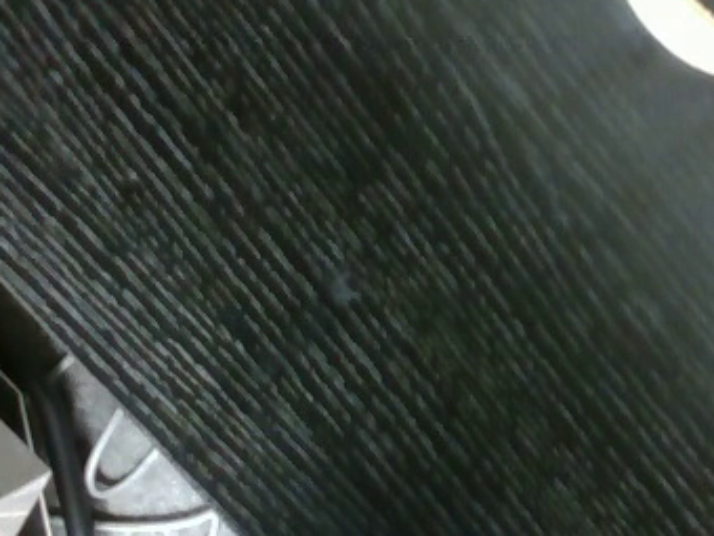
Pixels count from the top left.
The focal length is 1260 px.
What's the range from the camera to the spot at (26, 284)?
A: 346 millimeters B: 88 millimeters C: 174 millimeters
A
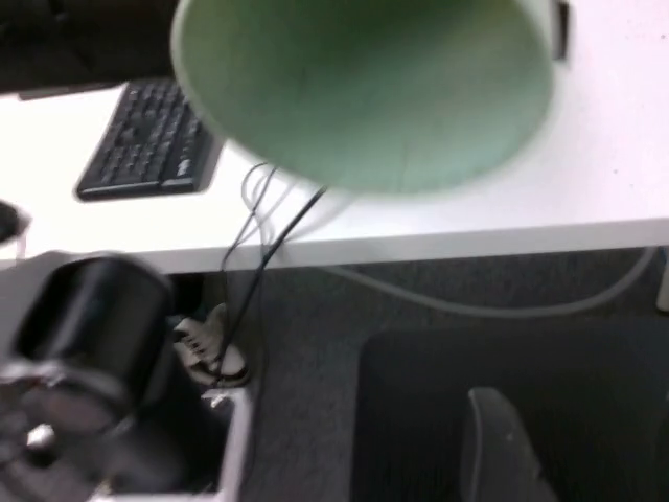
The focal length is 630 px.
What's the range from the camera to the spot at (298, 366)?
A: 855 millimeters B: 1462 millimeters
B
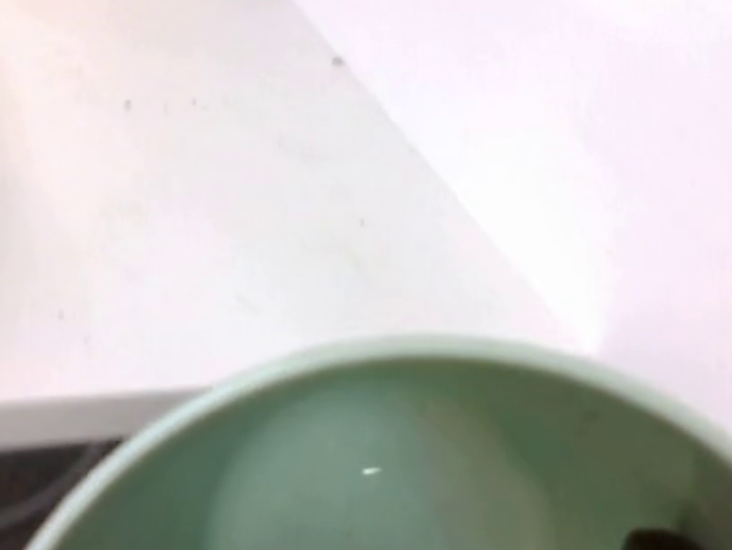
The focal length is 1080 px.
What's the range from the camera to the spot at (632, 293)?
A: 463 millimeters B: 738 millimeters
A
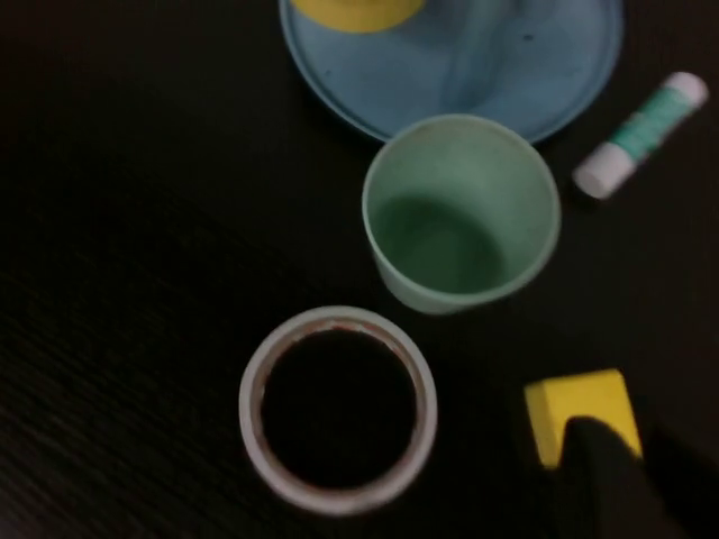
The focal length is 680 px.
What's the range from the camera to the spot at (19, 462)?
A: 338 millimeters B: 711 millimeters
A
